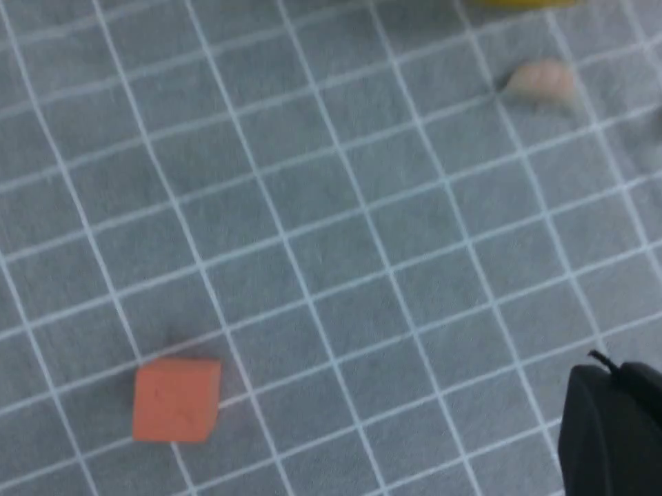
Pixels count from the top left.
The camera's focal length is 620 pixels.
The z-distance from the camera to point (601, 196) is 35.1 cm.
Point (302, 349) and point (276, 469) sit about 6.6 cm from each other.
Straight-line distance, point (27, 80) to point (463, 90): 24.1 cm.
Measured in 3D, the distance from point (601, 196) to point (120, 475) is 30.7 cm.
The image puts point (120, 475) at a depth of 33.9 cm.
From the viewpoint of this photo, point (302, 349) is 34.3 cm away.
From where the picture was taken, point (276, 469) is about 34.0 cm away.
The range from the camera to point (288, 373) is 34.2 cm.
